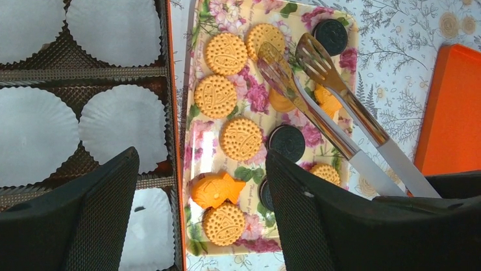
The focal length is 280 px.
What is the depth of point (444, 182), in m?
0.216
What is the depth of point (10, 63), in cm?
25.9
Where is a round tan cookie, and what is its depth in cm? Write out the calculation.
Pixel: (223, 218)
Edges: (205, 233), (243, 216)
Size in pixels = sqrt((243 - 205)**2 + (233 - 216)**2) = 42 px
Actual size ~ 4.7 cm
Distance from the camera = focal length * actual size / size in pixels = 280 * 4.7 / 42 = 31.3 cm
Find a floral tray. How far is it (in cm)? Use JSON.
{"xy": [229, 10], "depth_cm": 32.3}
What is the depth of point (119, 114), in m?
0.282
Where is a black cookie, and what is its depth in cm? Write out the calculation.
Pixel: (328, 30)
Edges: (321, 22), (344, 49)
Size in pixels = sqrt((344 - 321)**2 + (49 - 22)**2) = 35 px
Actual size ~ 4.6 cm
Distance from the camera = focal length * actual size / size in pixels = 280 * 4.6 / 35 = 36.8 cm
